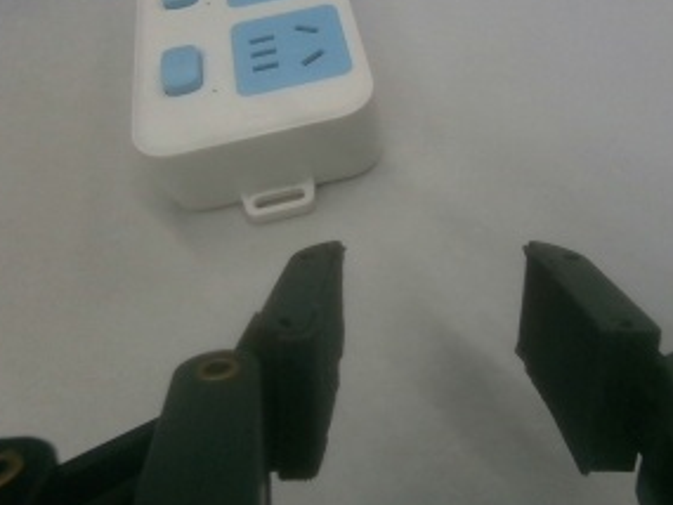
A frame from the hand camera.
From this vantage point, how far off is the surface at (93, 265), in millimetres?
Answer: 165
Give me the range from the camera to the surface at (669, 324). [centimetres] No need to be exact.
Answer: 13
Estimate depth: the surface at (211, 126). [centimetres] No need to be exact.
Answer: 15
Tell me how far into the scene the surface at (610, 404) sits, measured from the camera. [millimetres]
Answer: 68
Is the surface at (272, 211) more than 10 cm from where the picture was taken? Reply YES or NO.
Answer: YES
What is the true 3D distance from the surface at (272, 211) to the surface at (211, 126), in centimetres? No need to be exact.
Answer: 3
